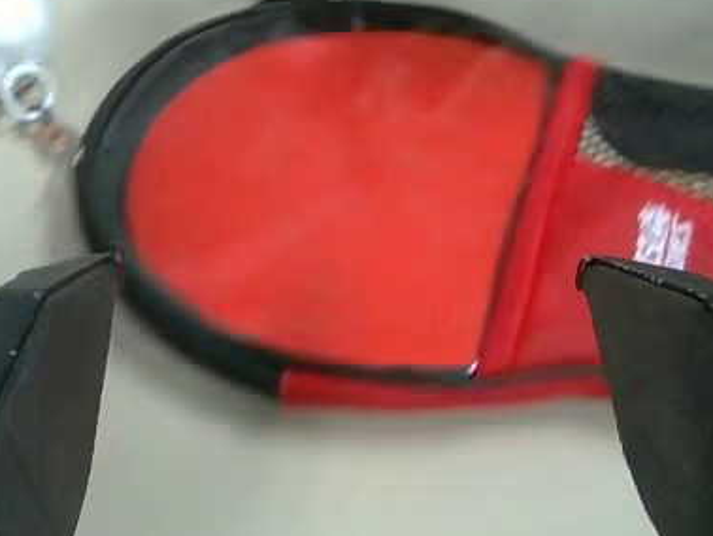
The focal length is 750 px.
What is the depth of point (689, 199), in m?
0.247
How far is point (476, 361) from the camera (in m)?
0.220
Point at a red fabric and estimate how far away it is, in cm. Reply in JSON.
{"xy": [321, 193], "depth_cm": 25.8}
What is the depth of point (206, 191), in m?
0.261
